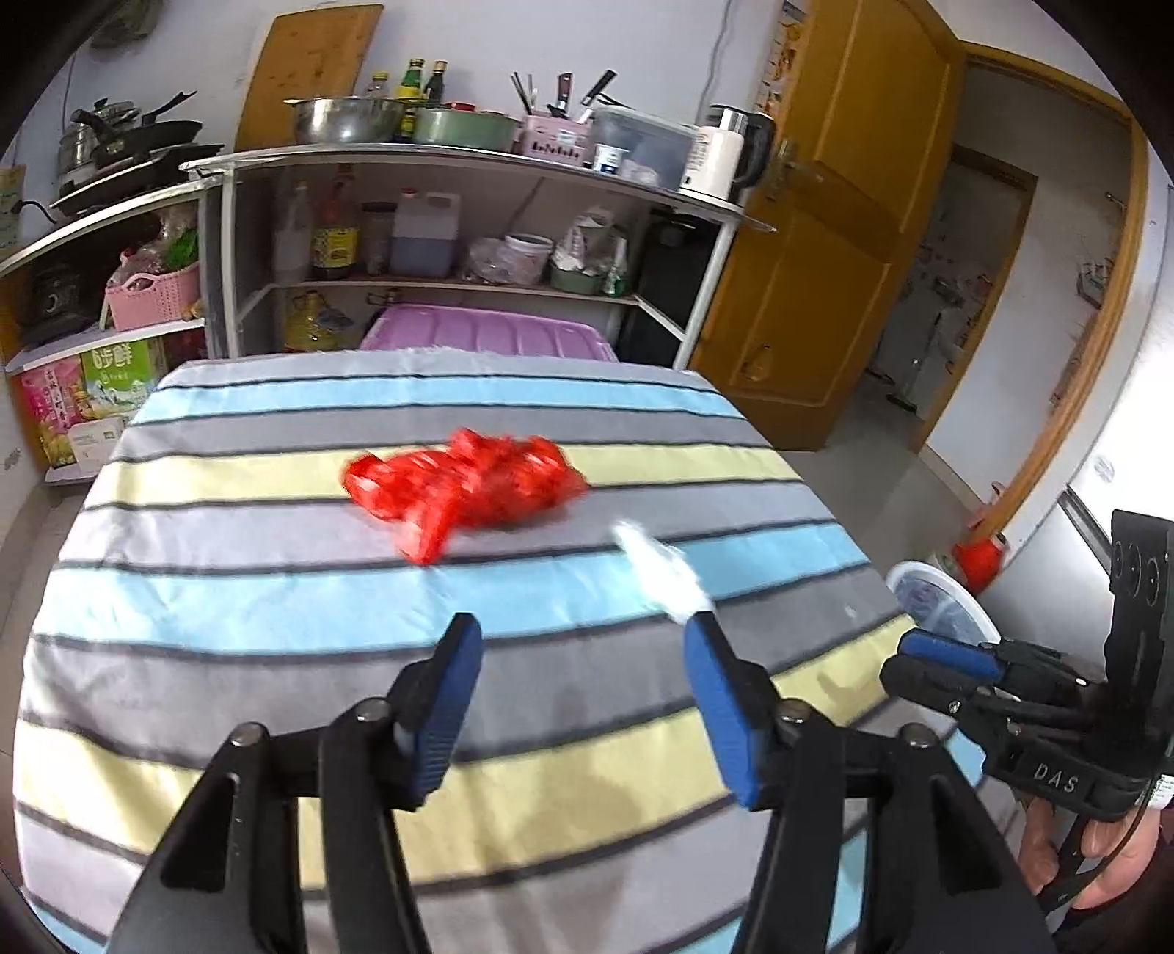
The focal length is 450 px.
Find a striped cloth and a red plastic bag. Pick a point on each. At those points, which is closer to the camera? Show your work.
Striped cloth: pixel (218, 588), depth: about 16.9 cm
Red plastic bag: pixel (486, 481), depth: about 21.9 cm
Compare the depths: 16.9 < 21.9
Closer to the camera: striped cloth
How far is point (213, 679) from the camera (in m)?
0.14
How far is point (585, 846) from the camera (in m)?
0.14
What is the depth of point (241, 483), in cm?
22.2
